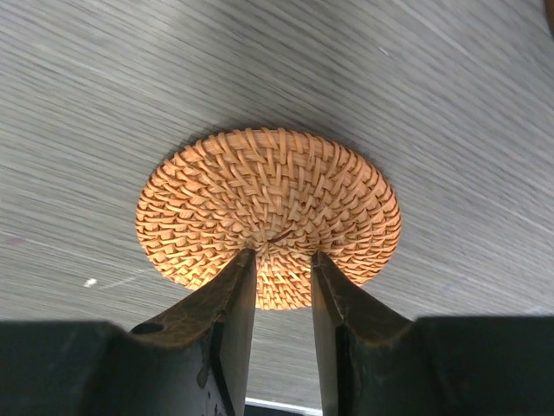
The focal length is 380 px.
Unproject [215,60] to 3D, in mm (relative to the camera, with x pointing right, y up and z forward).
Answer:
(-17, 40, 102)

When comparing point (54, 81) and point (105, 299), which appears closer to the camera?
point (54, 81)

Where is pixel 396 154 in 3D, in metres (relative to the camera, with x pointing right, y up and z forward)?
(0.040, 0.018, 0.124)

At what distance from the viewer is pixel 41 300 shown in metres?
0.181

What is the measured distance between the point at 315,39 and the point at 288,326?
15.1 cm

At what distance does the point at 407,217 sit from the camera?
5.74 inches

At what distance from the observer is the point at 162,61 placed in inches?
4.02

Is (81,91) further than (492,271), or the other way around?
(492,271)

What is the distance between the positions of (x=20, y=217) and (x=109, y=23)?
87mm

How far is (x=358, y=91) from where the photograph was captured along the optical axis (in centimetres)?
10.9

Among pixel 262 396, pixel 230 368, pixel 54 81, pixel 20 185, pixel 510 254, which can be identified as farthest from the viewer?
pixel 262 396

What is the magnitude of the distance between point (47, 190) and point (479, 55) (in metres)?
0.145

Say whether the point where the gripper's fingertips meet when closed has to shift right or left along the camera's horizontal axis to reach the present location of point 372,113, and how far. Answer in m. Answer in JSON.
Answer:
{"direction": "right", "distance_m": 0.027}

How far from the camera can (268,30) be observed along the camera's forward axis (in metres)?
0.097

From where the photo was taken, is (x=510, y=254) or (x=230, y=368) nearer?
(x=230, y=368)

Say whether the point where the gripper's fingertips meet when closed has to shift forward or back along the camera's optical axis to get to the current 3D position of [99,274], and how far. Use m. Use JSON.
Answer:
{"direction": "forward", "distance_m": 0.019}

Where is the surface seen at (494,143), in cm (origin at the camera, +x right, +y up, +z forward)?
(7.3, 2.1, 12.2)

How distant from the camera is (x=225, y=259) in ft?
0.503

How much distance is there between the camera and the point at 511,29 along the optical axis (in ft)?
0.316

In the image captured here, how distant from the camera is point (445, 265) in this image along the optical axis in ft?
0.551

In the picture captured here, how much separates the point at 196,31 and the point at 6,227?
4.34 inches

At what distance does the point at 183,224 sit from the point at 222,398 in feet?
0.251

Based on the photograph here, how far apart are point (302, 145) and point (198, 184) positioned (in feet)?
0.123

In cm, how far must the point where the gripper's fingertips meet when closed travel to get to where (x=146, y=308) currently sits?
8.3

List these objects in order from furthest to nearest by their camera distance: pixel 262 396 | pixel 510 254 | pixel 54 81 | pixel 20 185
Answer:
pixel 262 396
pixel 510 254
pixel 20 185
pixel 54 81

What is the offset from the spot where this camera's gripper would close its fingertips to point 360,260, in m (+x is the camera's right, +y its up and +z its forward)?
(0.032, -0.001, 0.002)

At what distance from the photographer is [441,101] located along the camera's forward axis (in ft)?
0.364
